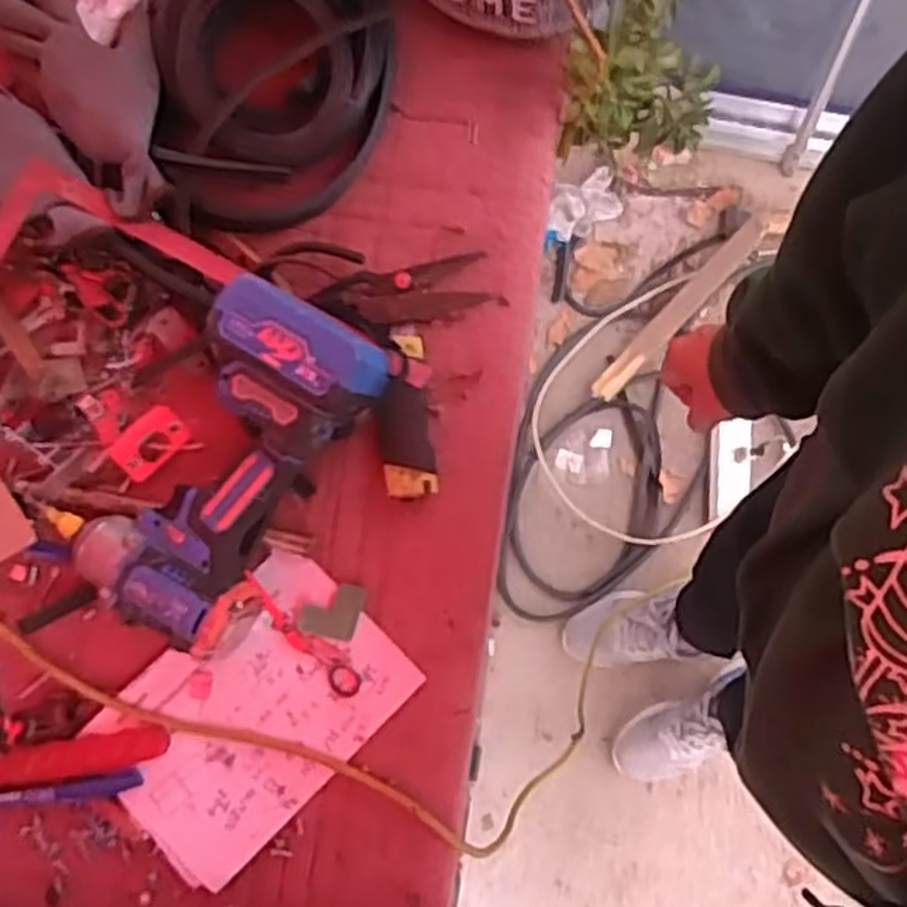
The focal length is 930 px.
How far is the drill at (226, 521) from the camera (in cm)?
65.0
